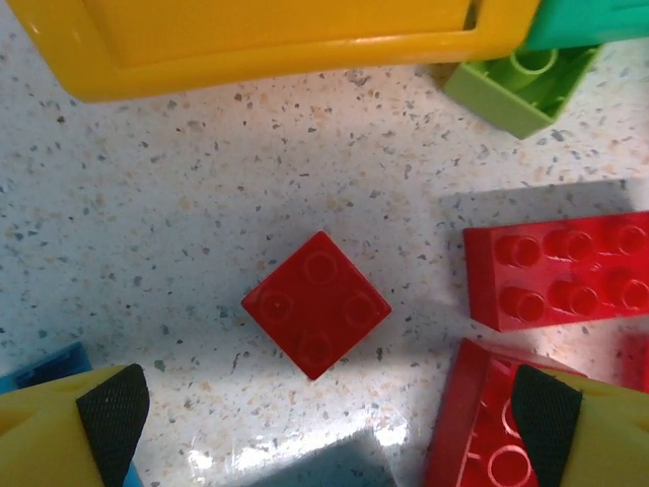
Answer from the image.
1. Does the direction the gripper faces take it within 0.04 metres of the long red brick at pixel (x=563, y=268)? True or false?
False
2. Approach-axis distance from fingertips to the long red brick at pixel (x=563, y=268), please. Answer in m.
Still 0.035 metres.
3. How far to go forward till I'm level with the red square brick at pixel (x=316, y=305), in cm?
Approx. 2.3 centimetres.
